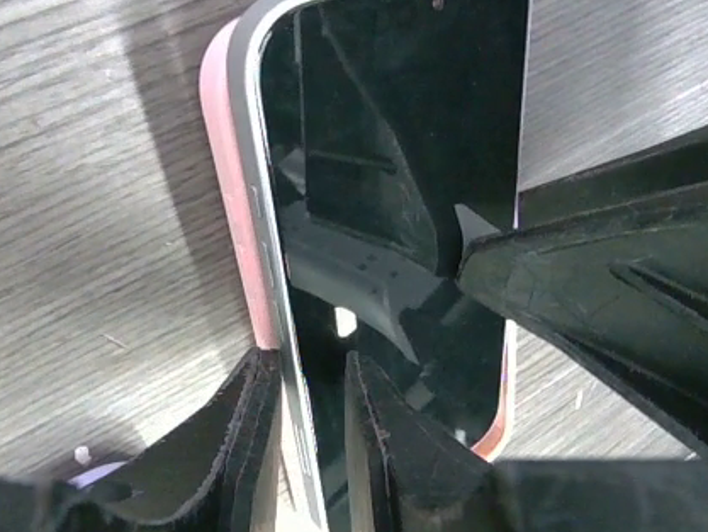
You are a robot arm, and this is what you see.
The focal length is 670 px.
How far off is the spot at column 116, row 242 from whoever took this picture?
Along the camera's viewing axis, the spot at column 116, row 242 is 13.6 cm out.
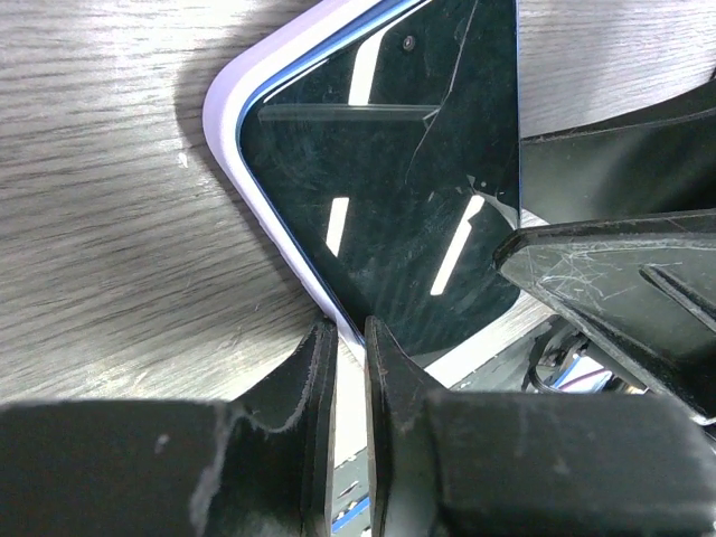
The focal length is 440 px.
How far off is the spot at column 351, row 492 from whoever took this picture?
Along the camera's viewing axis, the spot at column 351, row 492 is 25.0 cm out.
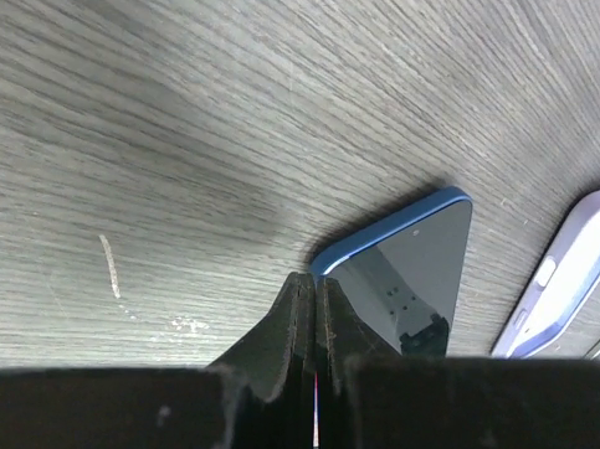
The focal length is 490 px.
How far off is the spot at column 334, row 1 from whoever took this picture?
Along the camera's viewing axis, the spot at column 334, row 1 is 11.8 cm out.
